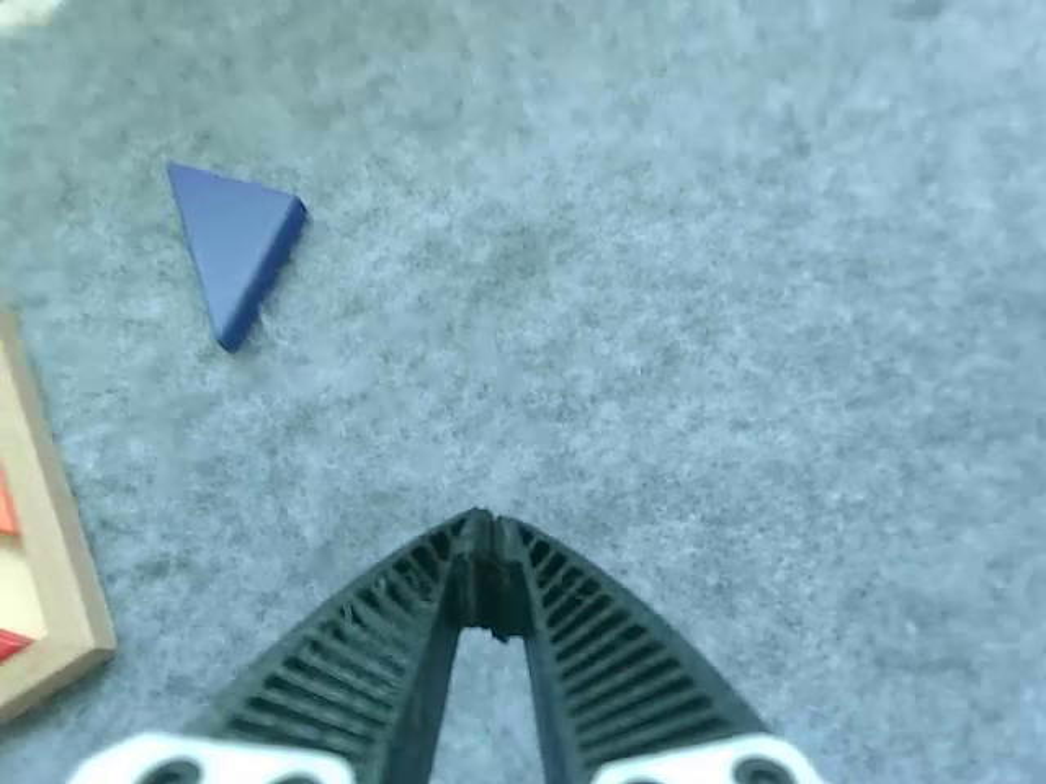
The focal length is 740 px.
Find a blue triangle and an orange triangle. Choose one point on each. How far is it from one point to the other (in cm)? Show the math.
Blue triangle: at (241, 227), depth ≈ 20.7 cm
Orange triangle: at (8, 521), depth ≈ 18.6 cm
Gap across the image ≈ 9.3 cm
Depth gap = 20.7 − 18.6 = 2.1 cm
Straight-line distance = √(gap across the image² + depth gap²) = √(9.3² + 2.1²) = 9.5 cm
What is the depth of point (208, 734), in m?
0.077
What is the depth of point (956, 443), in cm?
16.4
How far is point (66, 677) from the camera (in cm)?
17.2
